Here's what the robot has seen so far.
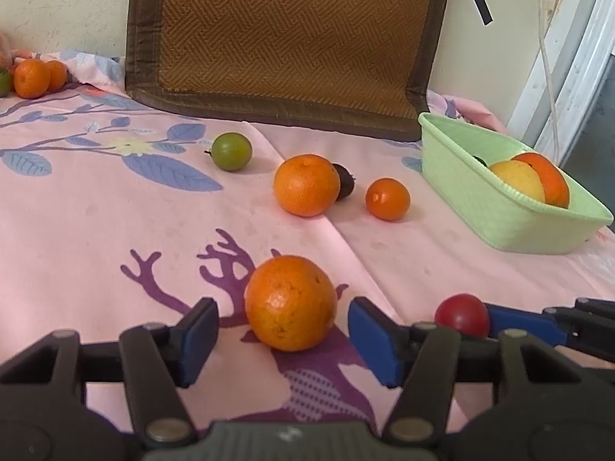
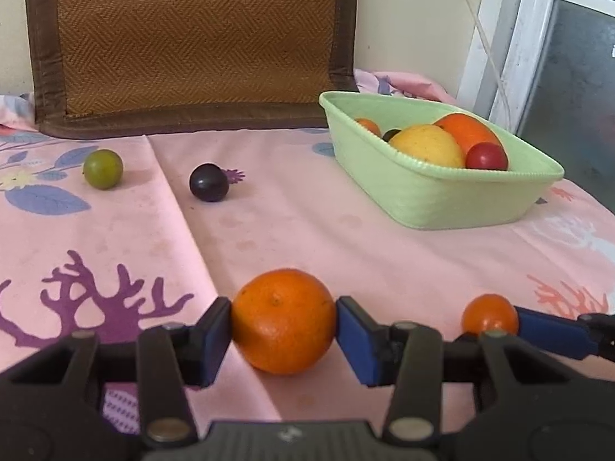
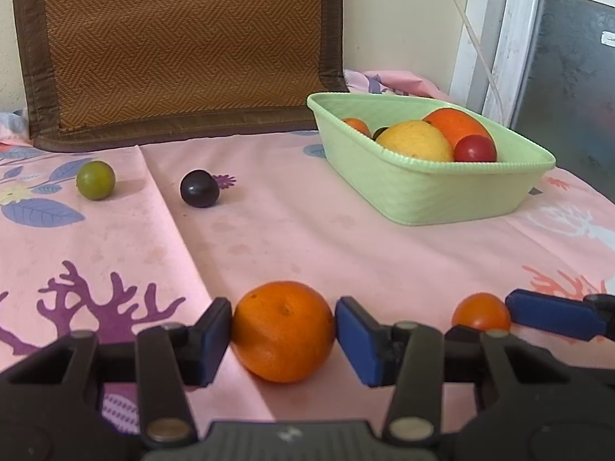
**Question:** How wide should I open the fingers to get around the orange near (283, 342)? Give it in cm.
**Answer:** 3.6 cm

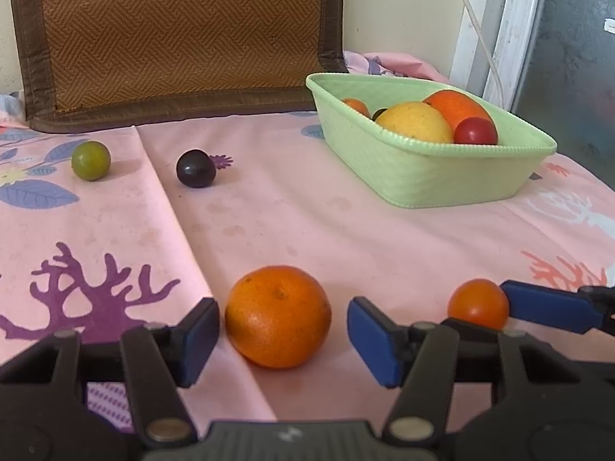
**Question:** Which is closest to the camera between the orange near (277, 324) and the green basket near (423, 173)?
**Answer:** The orange

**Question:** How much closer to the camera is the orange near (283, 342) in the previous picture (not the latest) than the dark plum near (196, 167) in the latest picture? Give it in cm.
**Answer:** 12.0 cm

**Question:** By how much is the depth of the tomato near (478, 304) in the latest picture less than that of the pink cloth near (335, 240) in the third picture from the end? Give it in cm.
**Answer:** 7.7 cm

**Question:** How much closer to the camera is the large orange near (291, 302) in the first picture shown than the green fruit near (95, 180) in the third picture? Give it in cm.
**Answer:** 10.7 cm

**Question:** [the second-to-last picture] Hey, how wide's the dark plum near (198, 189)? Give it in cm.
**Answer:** 2.6 cm

